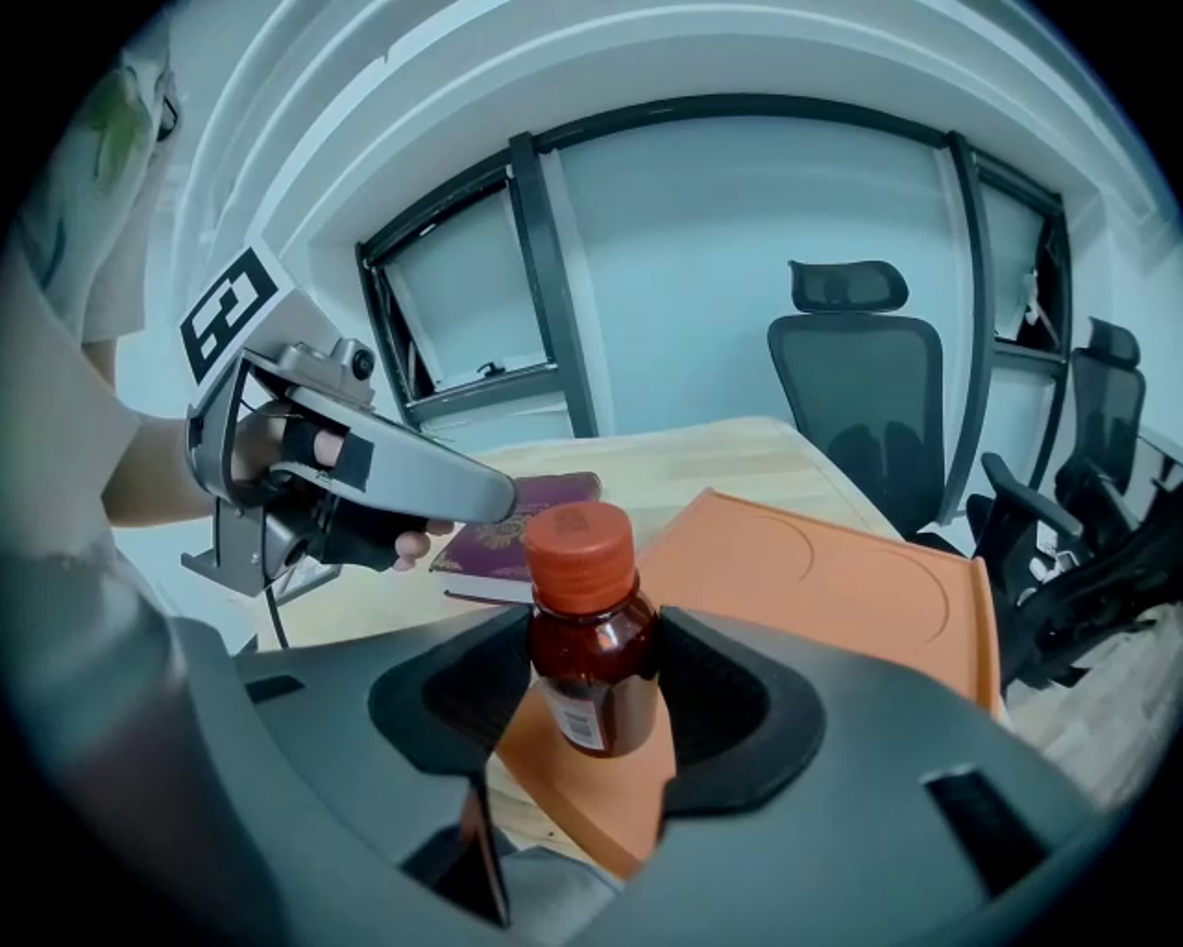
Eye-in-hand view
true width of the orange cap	3.3 centimetres.
